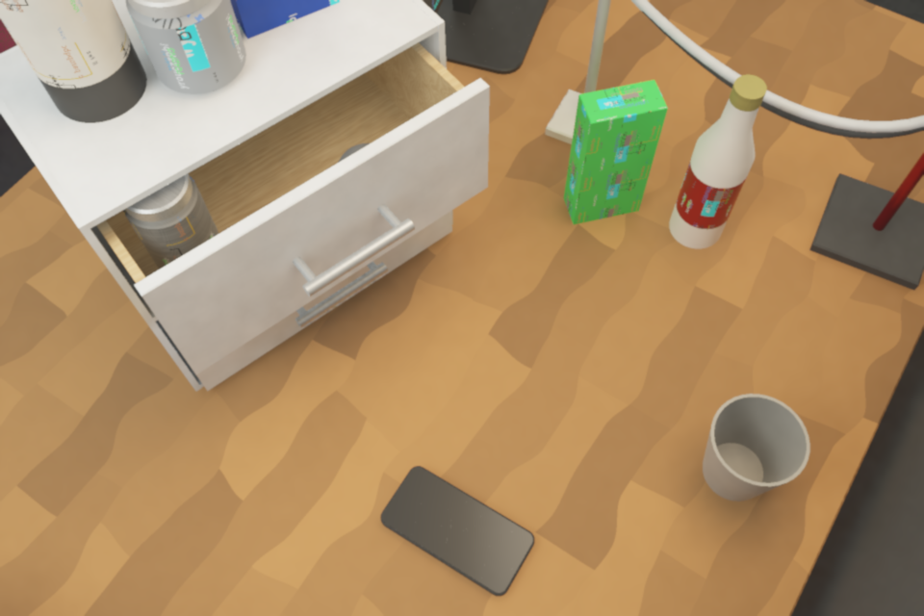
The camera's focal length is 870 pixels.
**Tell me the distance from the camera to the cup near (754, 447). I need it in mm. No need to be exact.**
864

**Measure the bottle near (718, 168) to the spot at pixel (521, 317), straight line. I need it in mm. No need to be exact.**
257

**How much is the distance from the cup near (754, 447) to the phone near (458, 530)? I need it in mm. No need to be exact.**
306

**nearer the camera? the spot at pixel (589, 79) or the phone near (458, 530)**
phone near (458, 530)

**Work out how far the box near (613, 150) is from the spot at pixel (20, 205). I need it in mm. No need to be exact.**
699

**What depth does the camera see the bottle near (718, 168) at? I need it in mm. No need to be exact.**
868

